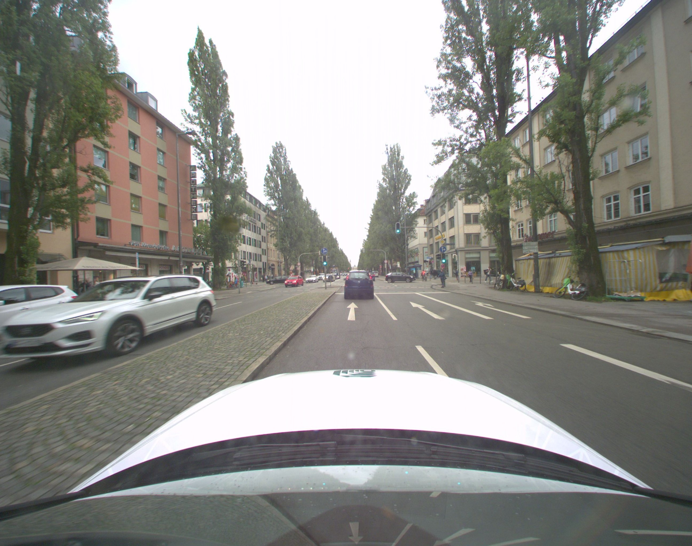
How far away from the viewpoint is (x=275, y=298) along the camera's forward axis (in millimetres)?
16567

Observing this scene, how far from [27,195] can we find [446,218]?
50079 millimetres

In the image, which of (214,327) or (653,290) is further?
(653,290)

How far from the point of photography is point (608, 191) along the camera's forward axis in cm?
1769

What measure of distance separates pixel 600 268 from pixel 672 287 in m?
2.24

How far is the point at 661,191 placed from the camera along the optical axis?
14.6 metres

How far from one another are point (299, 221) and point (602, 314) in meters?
65.9

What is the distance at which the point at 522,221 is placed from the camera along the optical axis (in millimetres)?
27038

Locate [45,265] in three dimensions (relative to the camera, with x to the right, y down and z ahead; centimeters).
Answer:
(-1757, -36, 1489)

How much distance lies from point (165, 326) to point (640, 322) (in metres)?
12.2

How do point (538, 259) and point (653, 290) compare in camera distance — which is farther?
point (538, 259)

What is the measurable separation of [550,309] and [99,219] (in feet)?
103

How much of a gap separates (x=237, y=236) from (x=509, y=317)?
104 ft

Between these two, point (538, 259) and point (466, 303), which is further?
point (538, 259)

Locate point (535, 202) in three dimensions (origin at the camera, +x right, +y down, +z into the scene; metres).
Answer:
(8.72, -3.21, 12.22)

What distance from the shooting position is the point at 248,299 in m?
17.6

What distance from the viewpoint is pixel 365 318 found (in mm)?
8360

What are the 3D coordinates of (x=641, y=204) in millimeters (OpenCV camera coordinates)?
(17666, -4018, 15734)

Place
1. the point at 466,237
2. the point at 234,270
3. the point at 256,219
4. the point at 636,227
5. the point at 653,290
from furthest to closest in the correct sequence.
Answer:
the point at 256,219 > the point at 234,270 > the point at 466,237 > the point at 636,227 > the point at 653,290

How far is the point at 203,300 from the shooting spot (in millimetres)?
8089

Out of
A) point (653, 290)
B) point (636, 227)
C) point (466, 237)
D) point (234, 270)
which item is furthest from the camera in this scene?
point (234, 270)

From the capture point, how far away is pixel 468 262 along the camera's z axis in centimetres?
4869

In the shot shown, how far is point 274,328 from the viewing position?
649 centimetres
